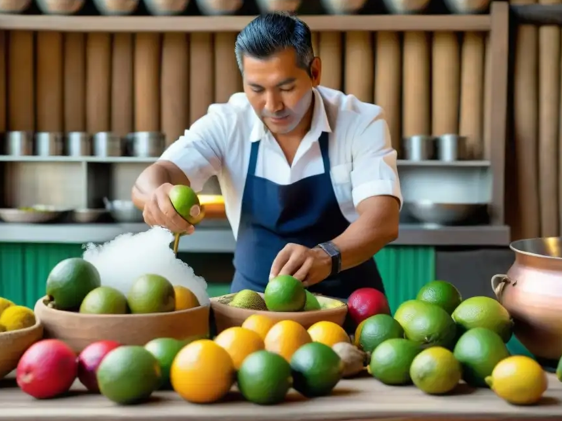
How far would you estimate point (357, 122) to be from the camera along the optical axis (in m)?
2.55

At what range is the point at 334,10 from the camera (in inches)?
167

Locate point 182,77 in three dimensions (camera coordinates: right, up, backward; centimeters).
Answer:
(-59, 80, -451)

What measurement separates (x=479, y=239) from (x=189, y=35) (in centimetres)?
209

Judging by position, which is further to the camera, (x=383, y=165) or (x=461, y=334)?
(x=383, y=165)

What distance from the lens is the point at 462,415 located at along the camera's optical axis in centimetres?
122

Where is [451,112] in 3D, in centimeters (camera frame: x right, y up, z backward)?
(101, 58, -441)

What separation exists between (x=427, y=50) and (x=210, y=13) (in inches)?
50.4

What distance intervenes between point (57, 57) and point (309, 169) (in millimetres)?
2592

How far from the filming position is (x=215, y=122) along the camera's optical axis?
262 cm

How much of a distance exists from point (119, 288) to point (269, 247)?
109cm

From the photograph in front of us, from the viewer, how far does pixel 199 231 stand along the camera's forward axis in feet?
13.6

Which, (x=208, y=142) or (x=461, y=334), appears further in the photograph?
(x=208, y=142)

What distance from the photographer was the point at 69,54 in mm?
4591

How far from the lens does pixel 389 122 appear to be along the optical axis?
440cm

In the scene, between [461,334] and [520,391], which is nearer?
[520,391]

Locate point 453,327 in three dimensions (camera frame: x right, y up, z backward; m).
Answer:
(0.34, -0.23, -1.47)

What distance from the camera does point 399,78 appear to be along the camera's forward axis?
4.41m

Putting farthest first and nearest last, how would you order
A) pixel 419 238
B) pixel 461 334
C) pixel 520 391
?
pixel 419 238, pixel 461 334, pixel 520 391

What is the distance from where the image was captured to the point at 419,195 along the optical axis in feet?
14.7

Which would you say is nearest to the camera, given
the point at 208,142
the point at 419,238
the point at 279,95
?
the point at 279,95

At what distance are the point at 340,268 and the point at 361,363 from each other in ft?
2.08

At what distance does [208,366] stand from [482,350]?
1.60 ft
